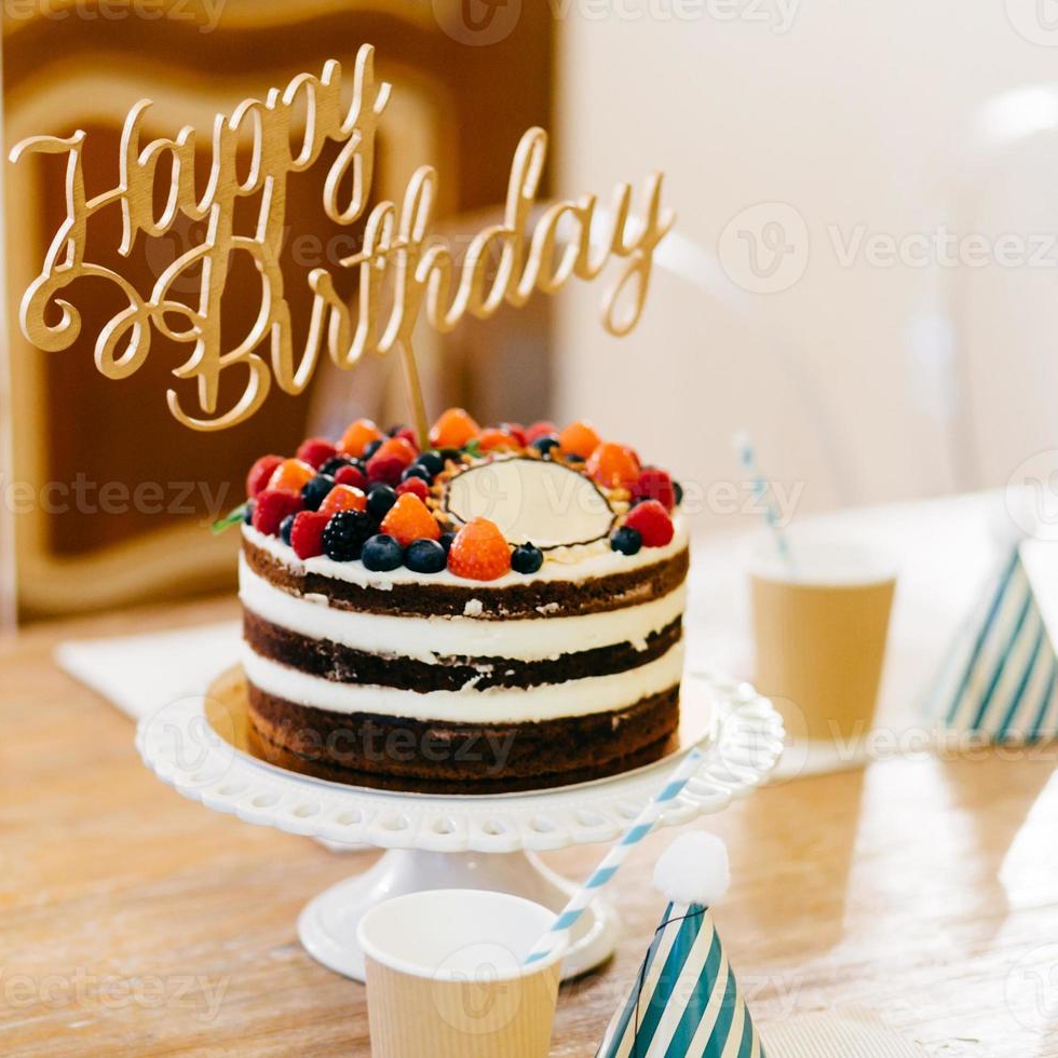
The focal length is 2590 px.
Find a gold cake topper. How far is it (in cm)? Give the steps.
Pixel: (382, 254)
Edge pixels: (44, 259), (668, 230)
Span in the image = √((668 - 44)² + (259 - 230)²) = 625 px
True span ≈ 26.9 cm
Depth = focal length × true span / span in the image = 2590 × 26.9 / 625 = 111.5 cm
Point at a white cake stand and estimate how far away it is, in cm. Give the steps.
Pixel: (457, 821)
Edge pixels: (162, 777), (761, 783)
Span in the image = √((761 - 162)² + (783 - 777)²) = 599 px
True span ≈ 24.2 cm
Depth = focal length × true span / span in the image = 2590 × 24.2 / 599 = 104.6 cm
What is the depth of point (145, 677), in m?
1.324
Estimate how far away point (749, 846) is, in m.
1.141
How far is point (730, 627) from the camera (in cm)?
139.0
